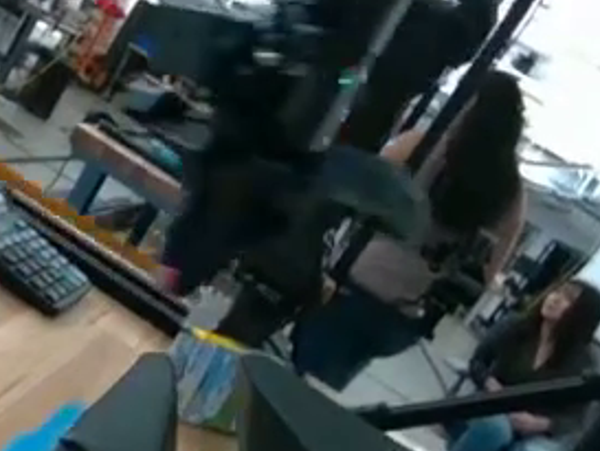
- farther from camera: pixel (548, 161) than pixel (31, 322)? Reply YES or NO.
- YES.
- farther from camera: pixel (47, 89) than pixel (23, 311)? Reply YES or NO.
- YES.
- farther from camera: pixel (293, 75) than pixel (113, 355)? Reply YES or NO.
- NO.
- Along the viewing direction, how far away is pixel (36, 38)? Use a full sentence.
- Judging by eye, pixel (36, 38) is 465.2 cm from the camera.
- Any idea how far pixel (47, 89) is from pixel (23, 311)? Use a full sentence.
- The distance from pixel (47, 89) to pixel (23, 311) is 449.7 cm.
